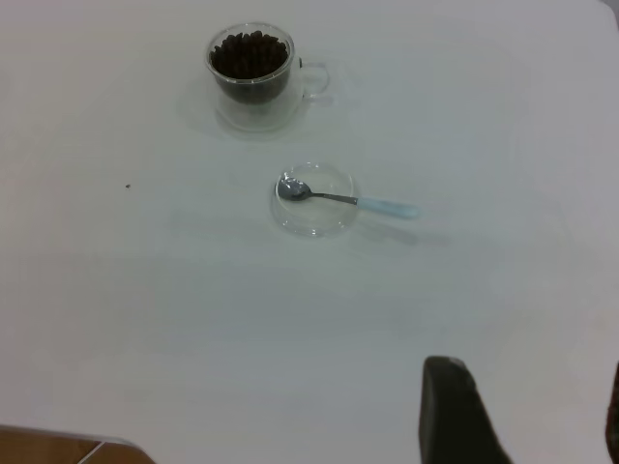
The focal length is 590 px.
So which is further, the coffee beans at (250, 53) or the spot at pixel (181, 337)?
The coffee beans at (250, 53)
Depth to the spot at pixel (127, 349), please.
50 centimetres
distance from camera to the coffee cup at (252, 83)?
55 centimetres
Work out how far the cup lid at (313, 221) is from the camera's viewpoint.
56 centimetres
